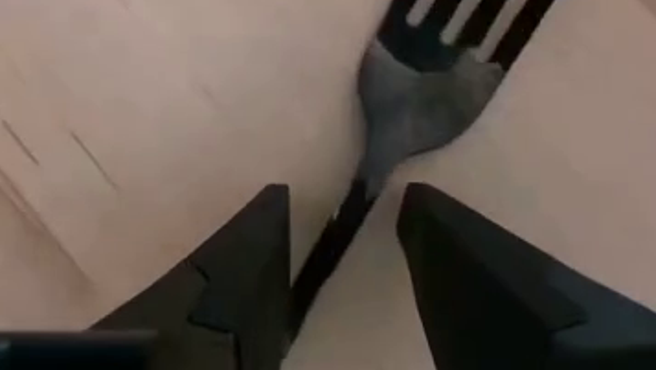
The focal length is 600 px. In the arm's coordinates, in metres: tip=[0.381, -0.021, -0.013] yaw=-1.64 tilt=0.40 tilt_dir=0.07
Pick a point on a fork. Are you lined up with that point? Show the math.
Fork: at (429, 80)
Going straight down, the gripper lands at: (360, 205)
Gap right in the image ≈ 0.012 m
Gap up in the image ≈ 0.022 m
Image right, in the arm's axes = (cos(yaw), sin(yaw)) = (cos(-1.64), sin(-1.64)) = (-0.069, -0.998)
Image up, in the arm's axes = (-sin(yaw), cos(yaw)) = (0.998, -0.069)
Move = gap right × image right + gap up × image up = 0.012 × (-0.069, -0.998) + 0.022 × (0.998, -0.069) = (0.021, -0.013) m
Goal = tip + move = (0.381, -0.021) + (0.021, -0.013) = (0.402, -0.034) m
Distance to move = √(0.021² + (-0.013)²) = 0.025 m
Lined up (within 0.02 m)? 0.025 ≥ 0.02, so no
